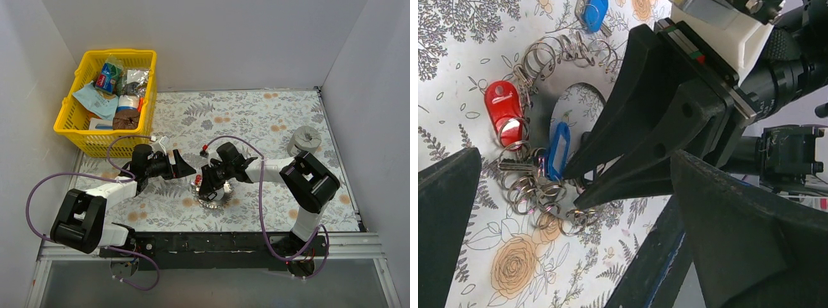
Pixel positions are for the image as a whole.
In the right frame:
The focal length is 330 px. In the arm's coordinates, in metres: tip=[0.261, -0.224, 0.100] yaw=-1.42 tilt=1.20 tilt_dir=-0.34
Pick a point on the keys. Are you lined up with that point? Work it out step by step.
Keys: pixel (506, 112)
Going straight down, the gripper lands at: (471, 152)
Gap right in the picture ≈ 0.021 m
Gap up in the picture ≈ 0.026 m
Picture right, in the arm's axes = (cos(yaw), sin(yaw)) = (cos(-1.42), sin(-1.42)) = (0.150, -0.989)
Picture up, in the arm's axes = (-sin(yaw), cos(yaw)) = (0.989, 0.150)
Move = gap right · picture right + gap up · picture up = 0.021 · (0.150, -0.989) + 0.026 · (0.989, 0.150) = (0.029, -0.017) m
New position = tip + move = (0.261, -0.224) + (0.029, -0.017) = (0.290, -0.241) m
Distance to move = √(0.029² + (-0.017)²) = 0.034 m
Lined up (within 0.02 m)? 0.034 ≥ 0.02, so no
